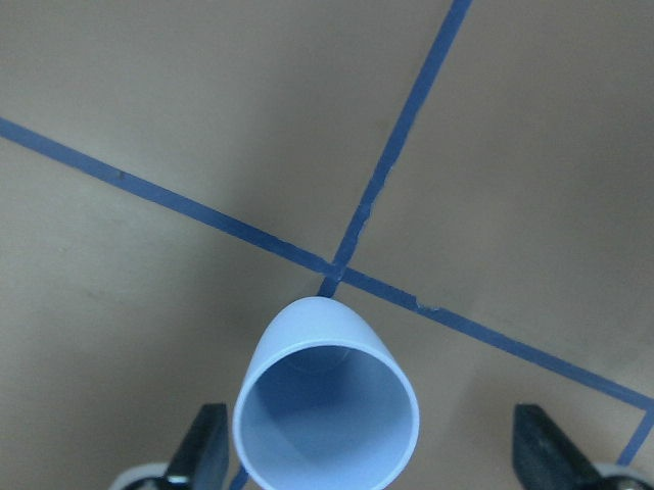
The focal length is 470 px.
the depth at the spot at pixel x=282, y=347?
219 mm

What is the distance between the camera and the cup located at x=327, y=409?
284 mm

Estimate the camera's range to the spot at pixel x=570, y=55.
310 mm

